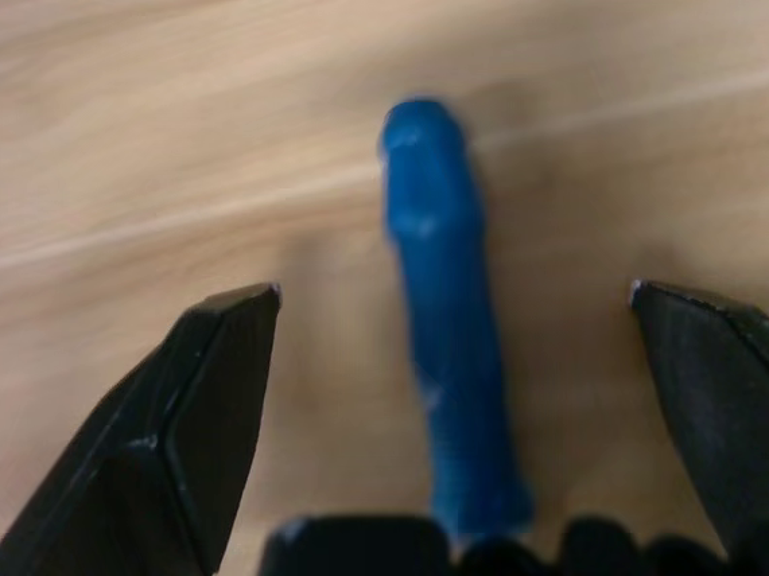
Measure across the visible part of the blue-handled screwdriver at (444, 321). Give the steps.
Real span ≈ 1.6 cm
Opposite edges: (410, 327), (492, 313)
Apparent span = √((492 - 410)² + (327 - 313)²) = 83 px
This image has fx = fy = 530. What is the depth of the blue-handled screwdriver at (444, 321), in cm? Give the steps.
Depth = focal length · real span / apparent span = 530 · 1.6 / 83 = 10.2 cm
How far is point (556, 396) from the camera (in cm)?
10.0
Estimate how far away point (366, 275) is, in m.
0.12
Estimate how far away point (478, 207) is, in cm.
10.7
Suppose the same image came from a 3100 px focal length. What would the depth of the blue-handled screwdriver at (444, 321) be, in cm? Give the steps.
Depth = focal length · real span / apparent span = 3100 · 1.6 / 83 = 59.8 cm
